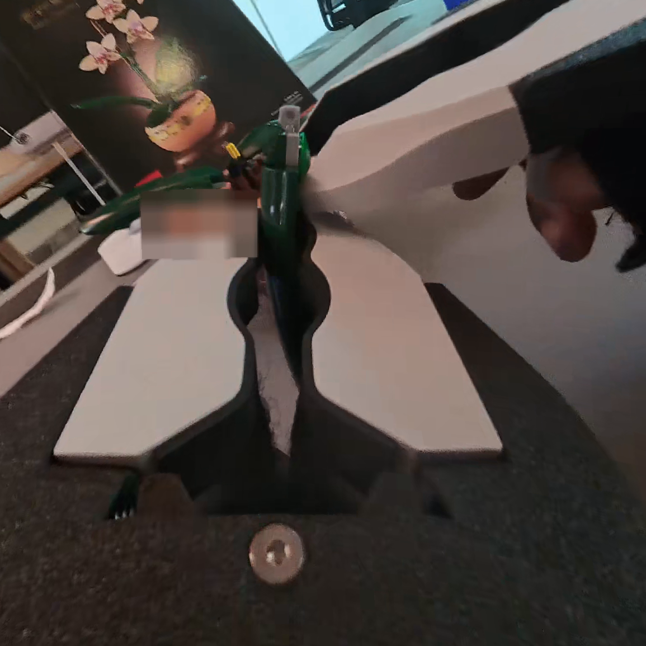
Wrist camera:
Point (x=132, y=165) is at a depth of 0.343 meters.
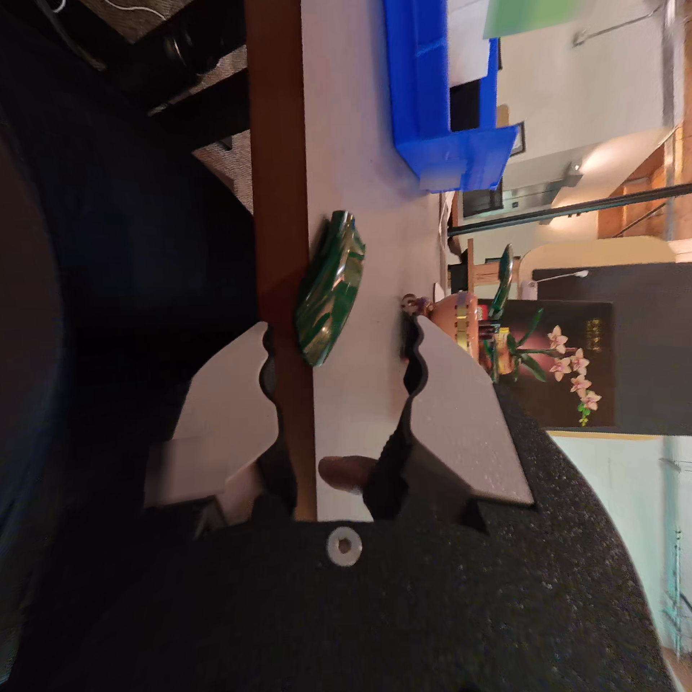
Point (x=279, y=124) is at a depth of 0.137 meters.
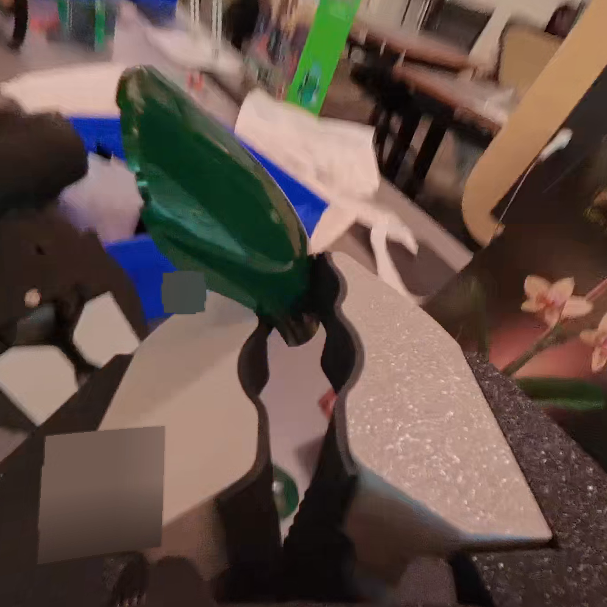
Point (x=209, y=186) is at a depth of 0.093 meters.
